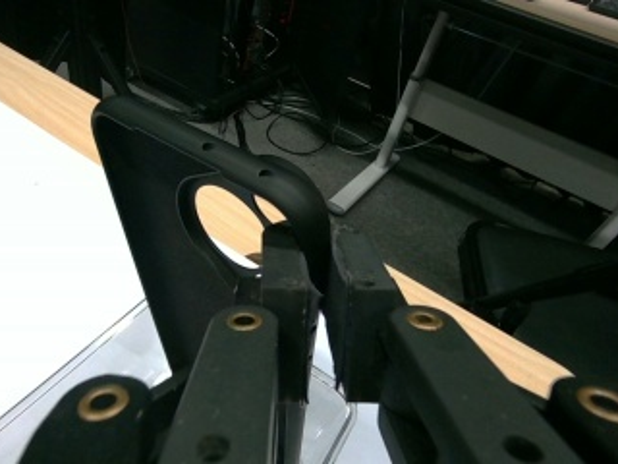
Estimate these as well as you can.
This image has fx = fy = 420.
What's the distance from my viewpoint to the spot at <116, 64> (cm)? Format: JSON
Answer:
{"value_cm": 144.5}
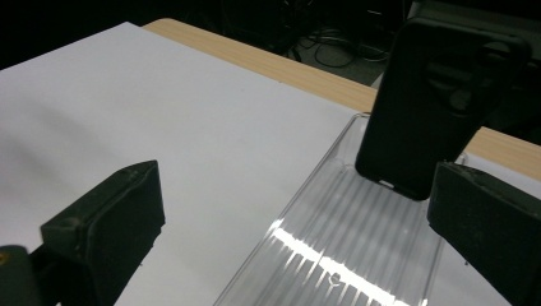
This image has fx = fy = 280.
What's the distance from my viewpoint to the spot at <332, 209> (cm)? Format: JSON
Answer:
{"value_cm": 27.8}
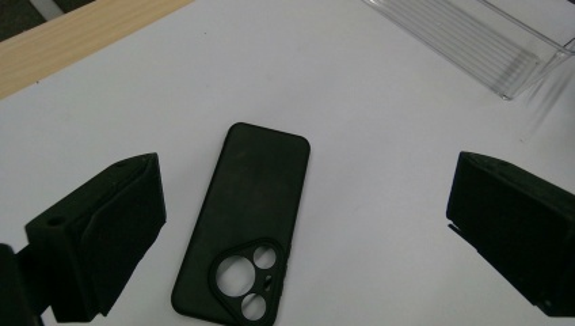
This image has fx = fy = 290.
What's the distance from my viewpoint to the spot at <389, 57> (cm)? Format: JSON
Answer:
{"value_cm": 34.1}
